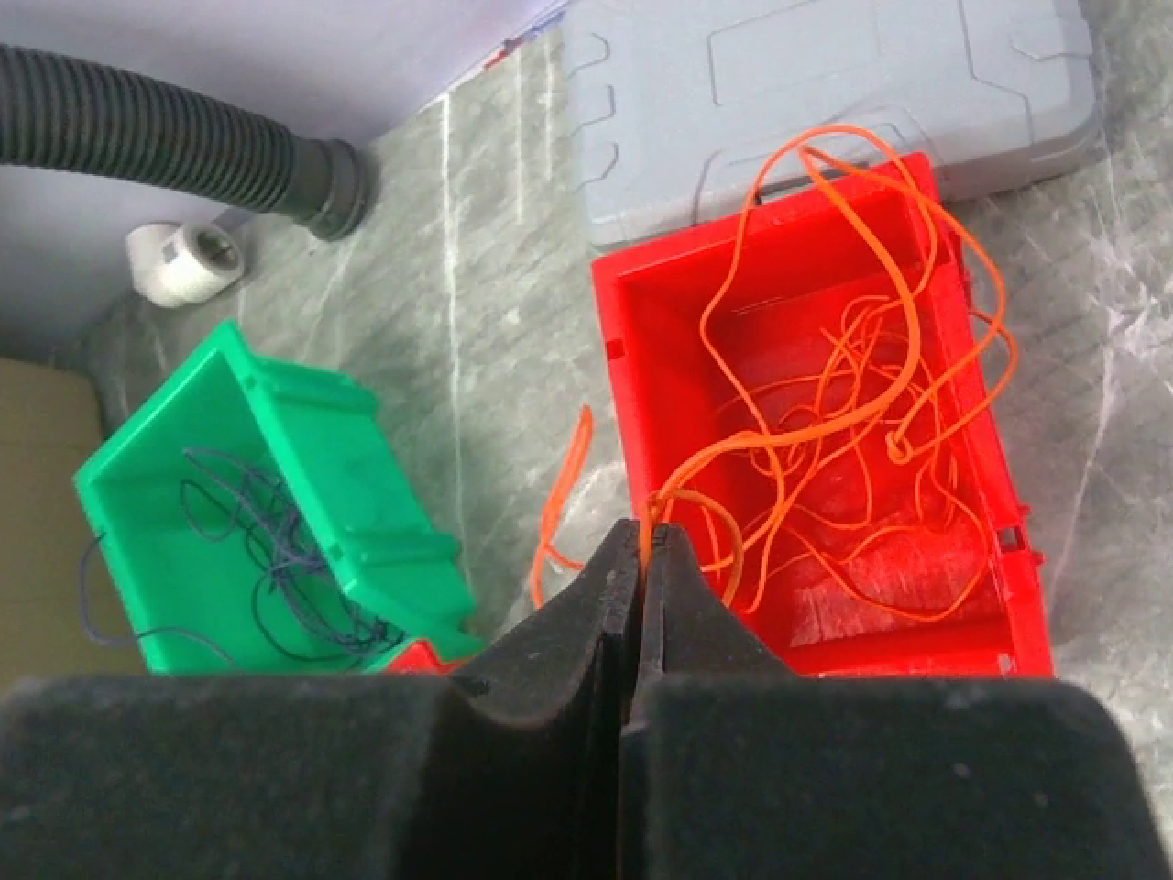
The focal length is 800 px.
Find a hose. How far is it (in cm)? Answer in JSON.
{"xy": [4, 105], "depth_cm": 30.1}
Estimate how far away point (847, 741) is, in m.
0.031
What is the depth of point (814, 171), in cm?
27.8
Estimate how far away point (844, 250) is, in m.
0.292
